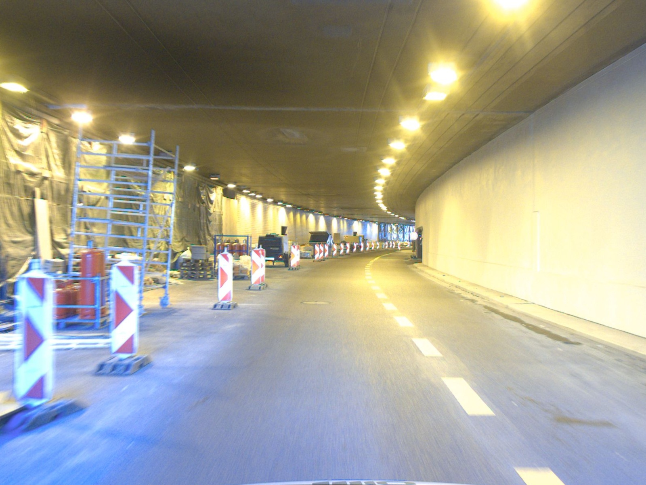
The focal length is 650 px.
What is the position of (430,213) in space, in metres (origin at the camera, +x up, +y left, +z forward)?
(1.52, -5.95, 36.01)

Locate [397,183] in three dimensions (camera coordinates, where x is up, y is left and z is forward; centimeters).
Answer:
(305, -403, 3517)

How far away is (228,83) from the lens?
1309 cm

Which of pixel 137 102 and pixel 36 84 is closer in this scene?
pixel 36 84

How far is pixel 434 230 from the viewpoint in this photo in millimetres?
34159

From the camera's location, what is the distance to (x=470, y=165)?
23.2 metres

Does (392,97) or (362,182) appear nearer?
(392,97)

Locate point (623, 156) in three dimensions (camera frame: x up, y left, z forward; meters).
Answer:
(1.37, -5.01, 10.81)

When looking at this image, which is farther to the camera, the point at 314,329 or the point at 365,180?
the point at 365,180

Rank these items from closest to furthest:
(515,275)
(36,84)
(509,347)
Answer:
(509,347), (36,84), (515,275)

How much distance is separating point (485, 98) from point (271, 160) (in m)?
13.2

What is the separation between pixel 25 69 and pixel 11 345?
5.56m

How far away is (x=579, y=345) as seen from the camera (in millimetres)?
9836

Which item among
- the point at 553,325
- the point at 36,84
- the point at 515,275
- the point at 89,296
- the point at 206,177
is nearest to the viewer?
the point at 89,296

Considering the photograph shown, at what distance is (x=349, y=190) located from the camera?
40.7m

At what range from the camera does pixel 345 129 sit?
60.1 ft

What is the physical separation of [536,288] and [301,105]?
6864 mm

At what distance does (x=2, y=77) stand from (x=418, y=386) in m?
10.3

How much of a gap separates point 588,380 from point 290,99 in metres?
9.14

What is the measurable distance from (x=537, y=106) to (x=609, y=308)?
17.2 feet

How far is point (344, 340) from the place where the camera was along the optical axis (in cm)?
1013

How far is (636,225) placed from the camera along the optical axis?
10.4 metres

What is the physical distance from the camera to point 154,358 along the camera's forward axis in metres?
8.25
